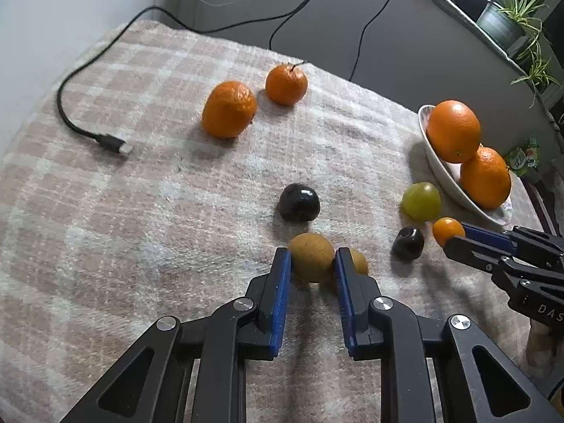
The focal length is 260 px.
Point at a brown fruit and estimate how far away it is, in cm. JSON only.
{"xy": [312, 251], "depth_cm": 12.0}
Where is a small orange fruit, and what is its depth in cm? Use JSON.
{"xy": [231, 105], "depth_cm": 15.0}
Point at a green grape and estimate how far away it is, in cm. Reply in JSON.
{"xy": [420, 201], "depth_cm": 19.3}
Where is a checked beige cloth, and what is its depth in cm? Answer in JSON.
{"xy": [99, 244], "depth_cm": 9.3}
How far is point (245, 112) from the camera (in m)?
0.156
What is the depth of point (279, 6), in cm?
41.9
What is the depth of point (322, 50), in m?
0.513
